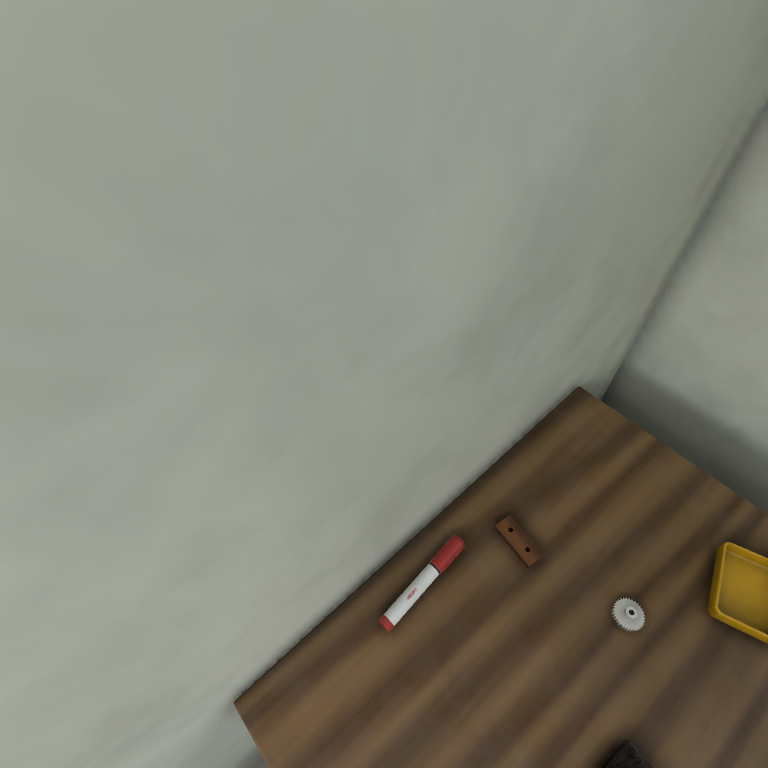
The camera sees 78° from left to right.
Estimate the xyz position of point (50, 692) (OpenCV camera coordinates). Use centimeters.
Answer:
(-19.1, 17.7, 27.0)

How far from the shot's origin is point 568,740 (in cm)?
47.1

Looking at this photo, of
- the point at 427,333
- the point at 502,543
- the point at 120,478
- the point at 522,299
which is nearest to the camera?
the point at 120,478

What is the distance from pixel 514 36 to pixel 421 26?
60 mm

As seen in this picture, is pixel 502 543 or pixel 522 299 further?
pixel 502 543

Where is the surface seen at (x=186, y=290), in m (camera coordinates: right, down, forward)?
(-0.073, -0.035, 0.174)

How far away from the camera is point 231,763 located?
687mm

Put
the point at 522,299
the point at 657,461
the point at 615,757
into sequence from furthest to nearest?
the point at 657,461 → the point at 615,757 → the point at 522,299

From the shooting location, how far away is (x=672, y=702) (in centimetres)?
48.6

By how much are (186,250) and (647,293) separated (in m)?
0.690

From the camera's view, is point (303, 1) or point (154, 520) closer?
point (303, 1)

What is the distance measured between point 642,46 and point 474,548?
513 millimetres

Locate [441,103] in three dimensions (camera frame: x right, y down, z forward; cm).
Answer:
(2.5, -12.1, 20.3)

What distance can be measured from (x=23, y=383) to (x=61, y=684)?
0.221 meters

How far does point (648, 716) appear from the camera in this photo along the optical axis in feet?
1.574

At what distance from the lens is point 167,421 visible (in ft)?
0.677

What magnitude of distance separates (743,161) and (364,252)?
1.928 ft

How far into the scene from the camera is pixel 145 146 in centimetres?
13.7

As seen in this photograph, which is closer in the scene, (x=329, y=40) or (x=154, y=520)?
(x=329, y=40)

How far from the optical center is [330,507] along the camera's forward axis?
37.9cm

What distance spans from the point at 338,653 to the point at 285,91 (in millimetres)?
546

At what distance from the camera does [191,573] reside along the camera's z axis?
296mm

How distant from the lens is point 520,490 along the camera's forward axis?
2.073 feet
